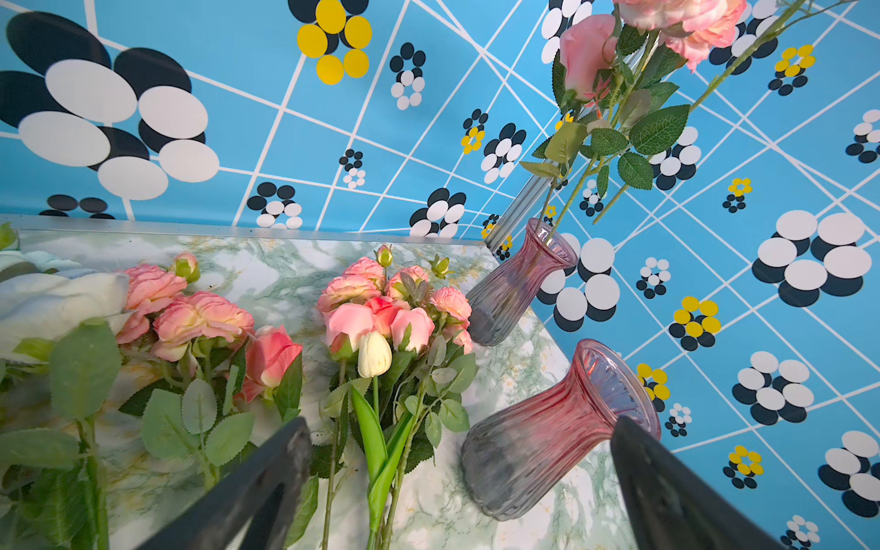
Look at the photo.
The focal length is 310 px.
1. If the picture were flipped upside down, would the pink bloom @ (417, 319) be above the ribbed pink vase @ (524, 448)?
No.
2. If a tag for the gripper must sit beside it facing away from the ribbed pink vase, should it go on the gripper's right or left side?
Left.
